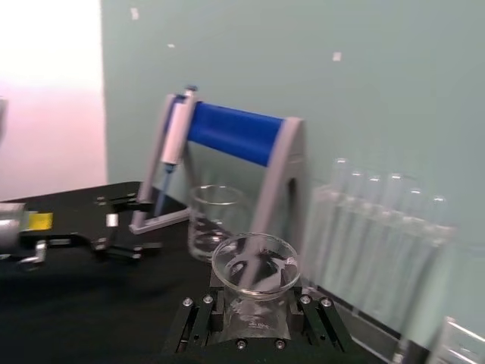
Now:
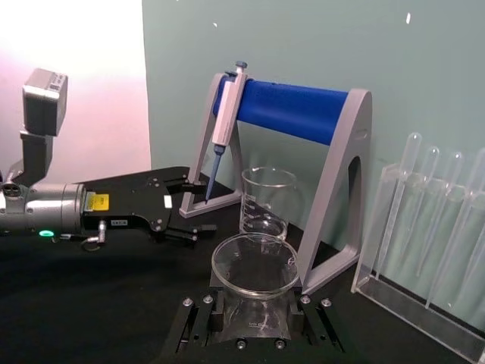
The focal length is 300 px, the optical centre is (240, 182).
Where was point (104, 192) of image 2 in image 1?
[46, 211]
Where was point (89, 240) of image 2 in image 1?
[26, 259]
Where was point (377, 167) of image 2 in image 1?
[314, 187]
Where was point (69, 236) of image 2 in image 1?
[5, 256]
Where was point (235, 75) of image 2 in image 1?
[185, 97]
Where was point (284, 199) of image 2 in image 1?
[233, 216]
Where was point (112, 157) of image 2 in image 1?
[63, 170]
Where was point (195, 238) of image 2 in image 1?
[137, 256]
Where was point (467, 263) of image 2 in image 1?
[388, 274]
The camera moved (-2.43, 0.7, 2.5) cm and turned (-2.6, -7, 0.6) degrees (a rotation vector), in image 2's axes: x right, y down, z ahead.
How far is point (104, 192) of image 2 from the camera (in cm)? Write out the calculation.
In image 1: (46, 211)
Lens distortion: small
Without the rotation = (46, 211) rotated by (2.6, 7, -0.6) degrees = (95, 198)
Disparity in x = 95 - 104 = -9 px, too small to triangulate
Estimated depth ≈ 35.0 cm
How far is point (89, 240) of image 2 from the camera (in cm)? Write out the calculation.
In image 1: (26, 259)
Lens distortion: small
Without the rotation = (26, 259) rotated by (2.6, 7, -0.6) degrees = (80, 241)
Disparity in x = 80 - 89 = -9 px, too small to triangulate
Estimated depth ≈ 31.5 cm
